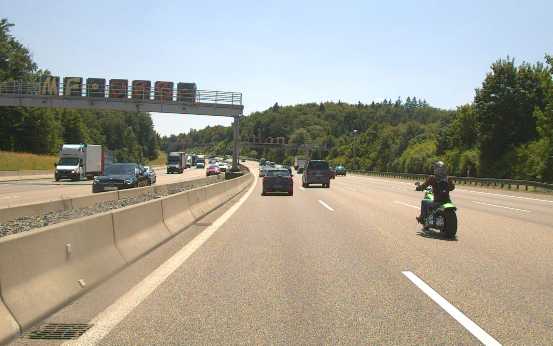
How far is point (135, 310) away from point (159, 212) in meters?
5.65

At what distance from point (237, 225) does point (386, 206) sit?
8.94m

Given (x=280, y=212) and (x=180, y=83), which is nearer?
(x=280, y=212)

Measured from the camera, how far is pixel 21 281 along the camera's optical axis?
549cm

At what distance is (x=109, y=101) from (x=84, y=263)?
4239 cm

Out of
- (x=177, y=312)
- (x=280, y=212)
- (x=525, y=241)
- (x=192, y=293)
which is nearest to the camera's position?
(x=177, y=312)

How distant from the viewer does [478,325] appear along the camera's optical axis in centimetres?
549

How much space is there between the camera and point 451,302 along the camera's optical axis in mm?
6457

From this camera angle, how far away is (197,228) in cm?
1410

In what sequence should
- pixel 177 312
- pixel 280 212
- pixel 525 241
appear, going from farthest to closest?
1. pixel 280 212
2. pixel 525 241
3. pixel 177 312

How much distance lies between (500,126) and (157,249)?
53.8m

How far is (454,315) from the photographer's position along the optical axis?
5.87 metres

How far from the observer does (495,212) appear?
19249mm

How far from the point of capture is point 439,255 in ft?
32.2

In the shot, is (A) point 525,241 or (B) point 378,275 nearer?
(B) point 378,275

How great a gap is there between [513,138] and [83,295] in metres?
56.4

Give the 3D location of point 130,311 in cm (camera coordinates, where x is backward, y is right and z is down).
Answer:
(-613, -157, 141)

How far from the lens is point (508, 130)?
6019 centimetres

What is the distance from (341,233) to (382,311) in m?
6.96

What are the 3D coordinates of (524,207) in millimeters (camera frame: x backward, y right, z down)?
(-21981, 9773, 1298)

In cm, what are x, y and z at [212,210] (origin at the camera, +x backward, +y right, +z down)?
(-1883, -214, 119)

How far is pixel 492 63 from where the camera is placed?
59.4 meters

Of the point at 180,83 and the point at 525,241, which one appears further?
the point at 180,83
